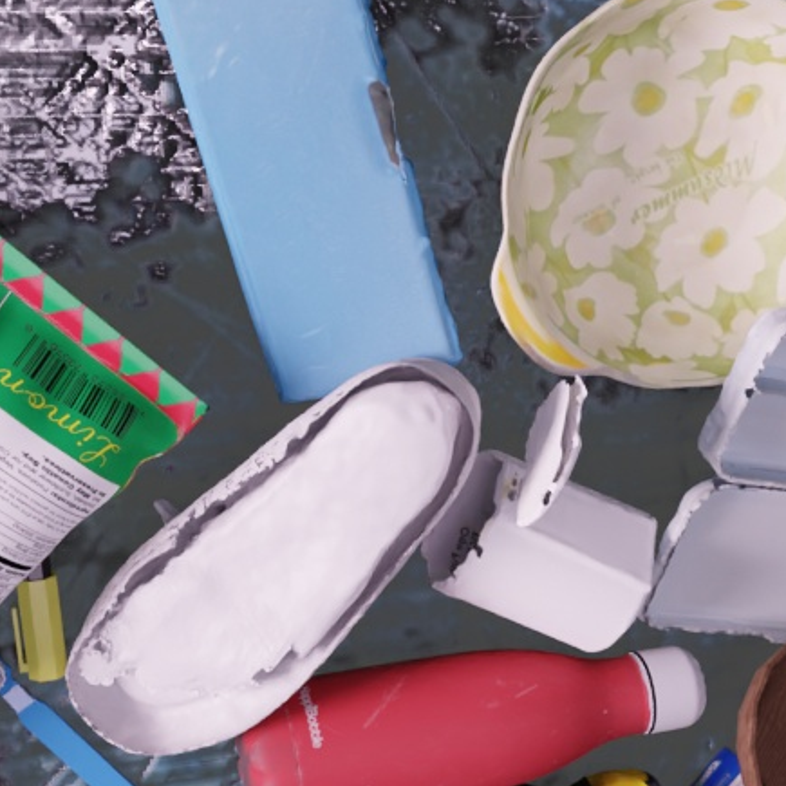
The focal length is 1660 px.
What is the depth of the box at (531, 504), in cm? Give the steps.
Edge pixels: (582, 382), (439, 593)
Actual size ≈ 12.1 cm
Size in pixels = √((582 - 439)² + (593 - 382)²) = 255 px
Depth = focal length × actual size / size in pixels = 1660 × 12.1 / 255 = 78.8 cm
